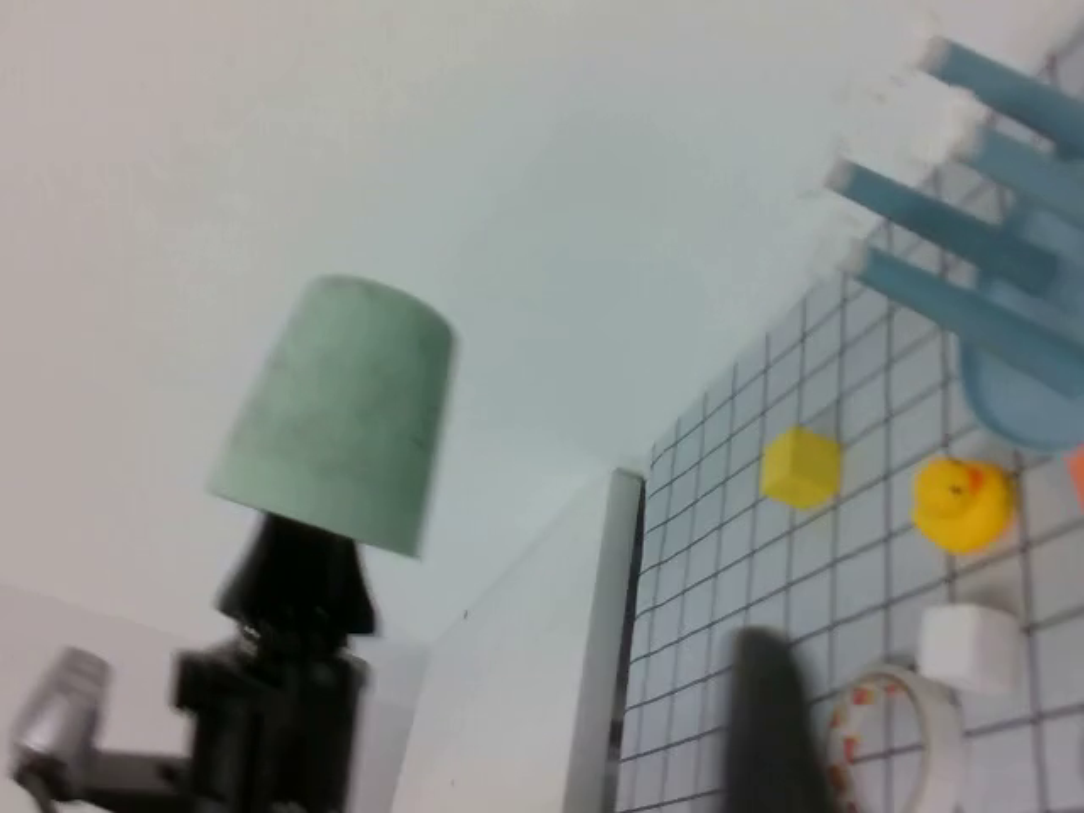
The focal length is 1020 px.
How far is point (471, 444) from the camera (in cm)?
100.8
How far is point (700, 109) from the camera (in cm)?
63.0
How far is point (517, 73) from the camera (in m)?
0.630
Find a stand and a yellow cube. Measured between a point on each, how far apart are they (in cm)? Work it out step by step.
Stand: pixel (1017, 398), depth ~ 47.5 cm
Yellow cube: pixel (800, 470), depth ~ 59.6 cm
Offset across the image ~ 7.7 cm
Depth offset = 59.6 - 47.5 = 12.1 cm
Distance = sqrt(offset across the image**2 + depth offset**2) = sqrt(7.7**2 + 12.1**2) = 14.3 cm
